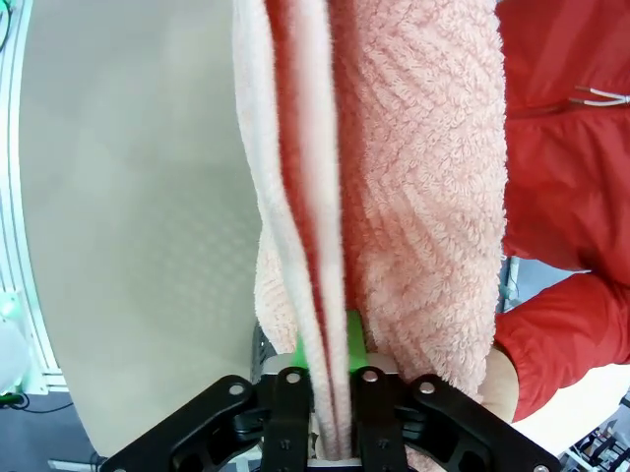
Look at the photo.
distance camera point (x=109, y=143)
1) 20.6 centimeters
2) 10.0 centimeters
3) 42.5 centimeters
3
Between point (x=521, y=113) and point (x=109, y=143), how far is it?
1) 51.7 centimeters
2) 25.7 centimeters
3) 103.8 centimeters
4) 208.6 centimeters
1
Would point (x=250, y=204) be more than 97 centimeters from the camera in this shot?
1) Yes
2) No
2
is point (x=521, y=113) further away than 70 centimeters from cam
1) Yes
2) No
2
Could you work out the distance between point (x=190, y=272) and point (x=198, y=76)?
1) 28.0 centimeters
2) 17.6 centimeters
1
